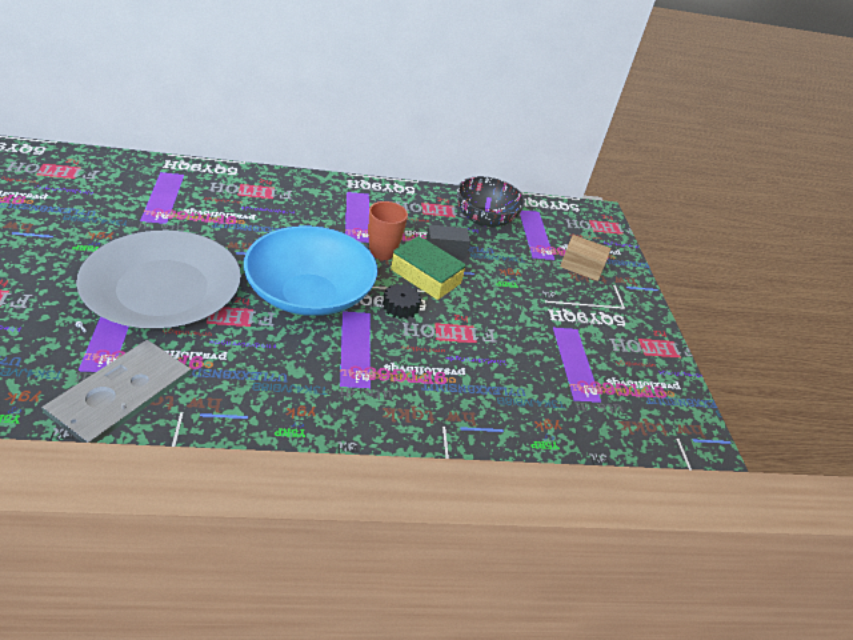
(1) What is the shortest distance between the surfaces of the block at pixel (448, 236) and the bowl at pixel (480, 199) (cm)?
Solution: around 4 cm
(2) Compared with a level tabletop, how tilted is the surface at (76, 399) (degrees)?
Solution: around 0°
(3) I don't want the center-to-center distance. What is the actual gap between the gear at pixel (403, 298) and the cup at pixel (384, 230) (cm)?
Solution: around 7 cm
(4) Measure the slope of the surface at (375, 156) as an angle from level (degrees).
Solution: around 90°
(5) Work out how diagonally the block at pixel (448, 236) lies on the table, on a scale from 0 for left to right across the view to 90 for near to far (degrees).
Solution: around 5°
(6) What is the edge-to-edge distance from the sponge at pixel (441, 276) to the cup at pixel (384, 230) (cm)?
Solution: around 1 cm
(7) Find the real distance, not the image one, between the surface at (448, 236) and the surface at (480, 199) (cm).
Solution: around 17 cm
